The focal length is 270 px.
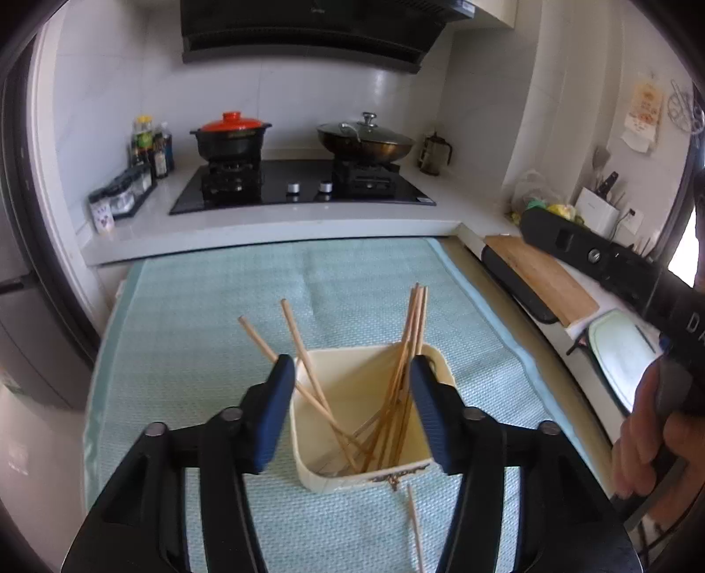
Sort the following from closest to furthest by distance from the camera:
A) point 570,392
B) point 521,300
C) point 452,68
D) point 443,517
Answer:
point 443,517, point 570,392, point 521,300, point 452,68

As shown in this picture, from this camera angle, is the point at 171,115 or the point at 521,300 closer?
the point at 521,300

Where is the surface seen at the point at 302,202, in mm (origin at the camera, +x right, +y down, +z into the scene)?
(-121, -226, 660)

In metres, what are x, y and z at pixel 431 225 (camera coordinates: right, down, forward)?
(0.221, -0.180, 0.701)

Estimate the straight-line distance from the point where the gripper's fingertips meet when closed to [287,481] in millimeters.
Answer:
239

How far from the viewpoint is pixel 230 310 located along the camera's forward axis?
0.442m

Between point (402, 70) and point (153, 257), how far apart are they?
1.064 metres

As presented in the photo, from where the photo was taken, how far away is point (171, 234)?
0.500 meters

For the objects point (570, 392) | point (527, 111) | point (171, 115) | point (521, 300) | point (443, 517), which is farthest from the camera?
point (171, 115)

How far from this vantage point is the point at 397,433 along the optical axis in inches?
10.89

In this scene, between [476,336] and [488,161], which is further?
[488,161]

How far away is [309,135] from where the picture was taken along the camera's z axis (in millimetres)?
965

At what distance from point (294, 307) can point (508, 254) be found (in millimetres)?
510

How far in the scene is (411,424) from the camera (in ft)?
0.939

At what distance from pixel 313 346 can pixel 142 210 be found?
624mm

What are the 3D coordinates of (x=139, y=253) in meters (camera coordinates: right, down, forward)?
(-0.491, -0.089, 0.491)

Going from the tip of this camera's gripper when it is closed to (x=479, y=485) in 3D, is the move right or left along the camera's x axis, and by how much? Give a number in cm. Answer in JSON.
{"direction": "right", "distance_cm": 3.4}

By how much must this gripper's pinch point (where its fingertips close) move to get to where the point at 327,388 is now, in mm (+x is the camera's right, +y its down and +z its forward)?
(-25, 71, 157)

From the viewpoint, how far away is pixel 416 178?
0.983 metres

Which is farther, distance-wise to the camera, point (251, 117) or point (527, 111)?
point (251, 117)

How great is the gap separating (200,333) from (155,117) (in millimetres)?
927

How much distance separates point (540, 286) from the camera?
0.499 meters

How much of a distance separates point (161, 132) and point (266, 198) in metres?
0.564

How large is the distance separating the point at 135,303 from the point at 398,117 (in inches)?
45.76

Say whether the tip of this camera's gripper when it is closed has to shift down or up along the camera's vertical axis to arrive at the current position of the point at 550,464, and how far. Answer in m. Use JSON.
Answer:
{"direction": "down", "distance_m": 0.017}

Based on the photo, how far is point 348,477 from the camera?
0.173m

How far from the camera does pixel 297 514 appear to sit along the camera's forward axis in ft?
0.748
